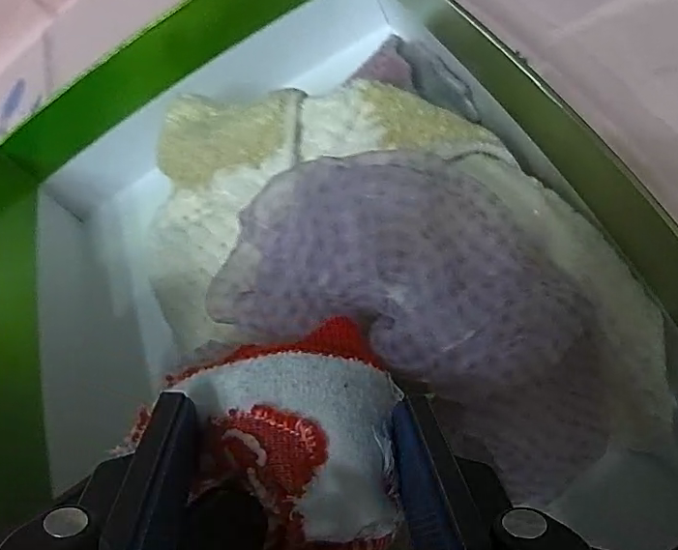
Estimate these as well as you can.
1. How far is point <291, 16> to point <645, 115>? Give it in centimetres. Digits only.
15.5
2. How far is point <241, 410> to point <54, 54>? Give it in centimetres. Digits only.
42.0
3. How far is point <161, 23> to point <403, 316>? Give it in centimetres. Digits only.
17.6
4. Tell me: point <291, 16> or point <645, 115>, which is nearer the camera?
point <645, 115>
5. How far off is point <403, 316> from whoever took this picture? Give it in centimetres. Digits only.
13.7
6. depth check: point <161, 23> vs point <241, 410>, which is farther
point <161, 23>
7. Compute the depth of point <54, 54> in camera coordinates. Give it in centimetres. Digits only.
41.5
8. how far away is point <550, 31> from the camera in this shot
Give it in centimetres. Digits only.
23.7
